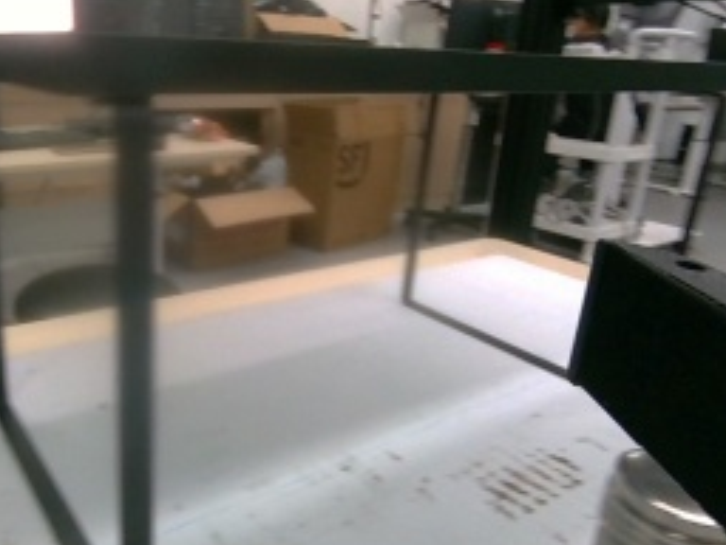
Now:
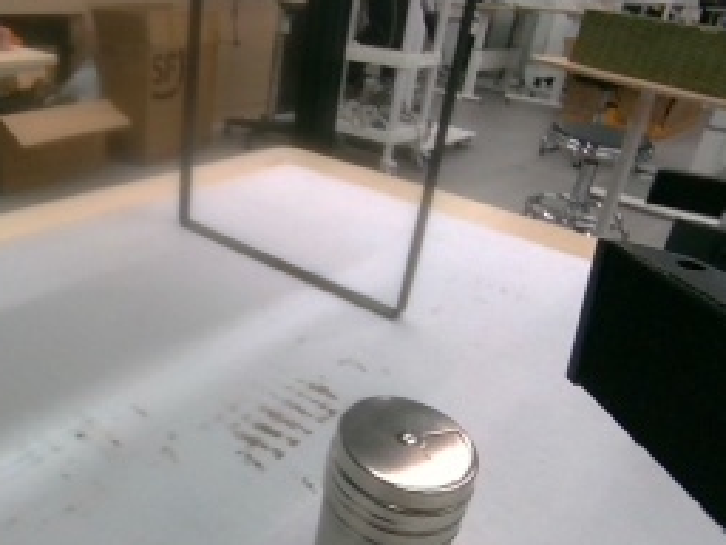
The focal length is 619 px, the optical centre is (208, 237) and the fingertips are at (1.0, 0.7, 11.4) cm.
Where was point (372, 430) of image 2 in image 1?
[650, 471]
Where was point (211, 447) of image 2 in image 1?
[462, 494]
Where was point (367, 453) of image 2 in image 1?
[650, 488]
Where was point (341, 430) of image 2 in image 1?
[621, 470]
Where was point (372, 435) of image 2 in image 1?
[651, 476]
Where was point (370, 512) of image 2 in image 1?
[653, 539]
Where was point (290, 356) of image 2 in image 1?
[528, 427]
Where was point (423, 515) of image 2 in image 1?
out of view
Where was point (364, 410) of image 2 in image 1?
[637, 458]
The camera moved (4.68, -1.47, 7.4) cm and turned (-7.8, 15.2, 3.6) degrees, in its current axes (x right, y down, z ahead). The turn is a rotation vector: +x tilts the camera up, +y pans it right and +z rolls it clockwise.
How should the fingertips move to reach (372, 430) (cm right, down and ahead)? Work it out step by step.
Same point in image 1: (650, 471)
Lens distortion: small
Without the rotation = (650, 471) rotated by (7.8, -15.2, -3.6) degrees = (436, 336)
Disparity in y = 336 - 430 = -94 px
Pixels from centre = 336 - 237 = 99 px
Depth = (focal length * move down - pixels from centre * move ahead) / disparity = (619 * (-1.47) - 99 * 7.4) / (-94) = (-909.93 - 732.6) / (-94) = -1642.53 / (-94) = 17.5 cm
Right of the camera = (x - centre x) * depth / focal length = (372 - 208) * 17.5 / 619 = 4.6 cm
Down from the camera = (y - centre y) * depth / focal length = (430 - 237) * 17.5 / 619 = 5.5 cm
Offset = (right, down, depth) - fingertips = (4.6, 5.5, 17.5) - (1.0, 0.7, 11.4) = (3.6, 4.8, 6.1) cm
Between the fingers? no
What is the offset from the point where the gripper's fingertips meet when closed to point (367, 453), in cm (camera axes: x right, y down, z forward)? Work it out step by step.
Same point in image 1: (650, 488)
Lens distortion: small
Without the rotation = (650, 488) rotated by (7.8, -15.2, -3.6) degrees = (436, 350)
Disparity in y = 350 - 453 = -103 px
Pixels from centre = 350 - 237 = 113 px
Depth = (focal length * move down - pixels from centre * move ahead) / disparity = (619 * (-1.47) - 113 * 7.4) / (-103) = (-909.93 - 836.2) / (-103) = -1746.13 / (-103) = 17.0 cm
Right of the camera = (x - centre x) * depth / focal length = (367 - 208) * 17.0 / 619 = 4.4 cm
Down from the camera = (y - centre y) * depth / focal length = (453 - 237) * 17.0 / 619 = 5.9 cm
Offset = (right, down, depth) - fingertips = (4.4, 5.9, 17.0) - (1.0, 0.7, 11.4) = (3.4, 5.2, 5.6) cm
Between the fingers? no
